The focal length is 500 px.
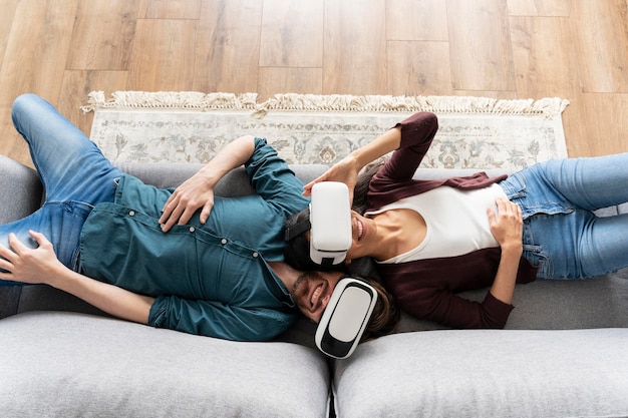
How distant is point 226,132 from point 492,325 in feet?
3.74

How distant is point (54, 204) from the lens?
1.34m

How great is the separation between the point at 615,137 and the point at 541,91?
322 mm

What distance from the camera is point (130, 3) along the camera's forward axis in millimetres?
2096

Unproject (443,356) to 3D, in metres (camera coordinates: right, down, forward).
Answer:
(0.29, 0.33, 1.12)

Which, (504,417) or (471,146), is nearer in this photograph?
(504,417)

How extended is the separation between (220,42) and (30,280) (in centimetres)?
120

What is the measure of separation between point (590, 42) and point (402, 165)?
1.21 meters

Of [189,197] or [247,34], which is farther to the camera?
[247,34]

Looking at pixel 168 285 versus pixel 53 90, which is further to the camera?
pixel 53 90

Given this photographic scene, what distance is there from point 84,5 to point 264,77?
0.83 metres

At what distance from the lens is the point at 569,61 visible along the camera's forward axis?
201cm

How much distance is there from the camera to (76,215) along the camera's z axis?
1.35 meters

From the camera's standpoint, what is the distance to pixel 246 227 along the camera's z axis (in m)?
1.34

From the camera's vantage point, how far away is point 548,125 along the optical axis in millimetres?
1899

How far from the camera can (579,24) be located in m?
2.07

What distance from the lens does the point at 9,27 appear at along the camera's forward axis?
2070mm

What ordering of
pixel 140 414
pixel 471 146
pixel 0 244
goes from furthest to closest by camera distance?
pixel 471 146 > pixel 0 244 > pixel 140 414

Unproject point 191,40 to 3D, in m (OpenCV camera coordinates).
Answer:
(-0.50, -0.68, 2.04)

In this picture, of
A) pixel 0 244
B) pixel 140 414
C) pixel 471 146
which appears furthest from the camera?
pixel 471 146

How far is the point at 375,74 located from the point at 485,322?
1.08 metres

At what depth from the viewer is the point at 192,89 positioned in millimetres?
1964

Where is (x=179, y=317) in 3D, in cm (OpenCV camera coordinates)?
(-34, 27, 127)
